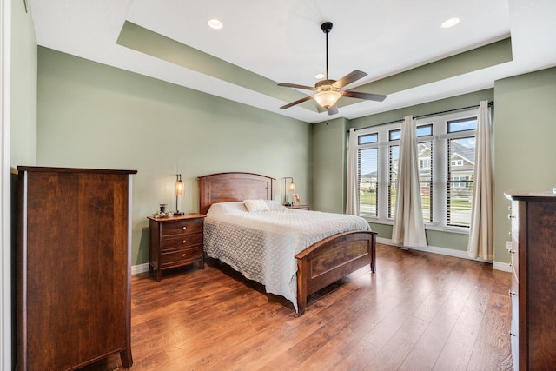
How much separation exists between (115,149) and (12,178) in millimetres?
1937

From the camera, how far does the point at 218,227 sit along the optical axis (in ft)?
11.5

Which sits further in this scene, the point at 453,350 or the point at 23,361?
the point at 453,350

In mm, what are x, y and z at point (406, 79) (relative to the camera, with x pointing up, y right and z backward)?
(1712, 2070, -3902)

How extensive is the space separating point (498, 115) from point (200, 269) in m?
4.93

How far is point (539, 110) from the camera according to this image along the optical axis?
3248 millimetres

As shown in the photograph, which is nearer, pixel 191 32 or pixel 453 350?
pixel 453 350

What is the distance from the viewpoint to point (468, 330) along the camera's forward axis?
6.81 ft

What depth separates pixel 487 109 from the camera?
3789mm

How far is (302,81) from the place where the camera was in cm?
422

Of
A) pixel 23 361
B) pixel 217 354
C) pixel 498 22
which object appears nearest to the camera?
pixel 23 361

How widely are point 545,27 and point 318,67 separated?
244cm

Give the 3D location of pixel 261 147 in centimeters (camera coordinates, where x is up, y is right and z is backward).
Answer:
(78, -34, -491)

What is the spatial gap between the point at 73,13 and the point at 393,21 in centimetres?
324

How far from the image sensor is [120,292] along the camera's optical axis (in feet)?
5.08

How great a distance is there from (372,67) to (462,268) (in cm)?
336

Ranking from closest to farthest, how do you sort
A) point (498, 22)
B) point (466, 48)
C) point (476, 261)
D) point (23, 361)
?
1. point (23, 361)
2. point (498, 22)
3. point (466, 48)
4. point (476, 261)

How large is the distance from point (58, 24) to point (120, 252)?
97.4 inches

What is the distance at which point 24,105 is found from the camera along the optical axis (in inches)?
76.3

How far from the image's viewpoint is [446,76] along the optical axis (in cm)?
350

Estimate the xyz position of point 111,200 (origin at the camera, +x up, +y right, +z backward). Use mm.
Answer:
(-92, -1035, -1503)

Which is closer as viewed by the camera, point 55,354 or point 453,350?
point 55,354

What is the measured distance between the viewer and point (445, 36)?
2.98m
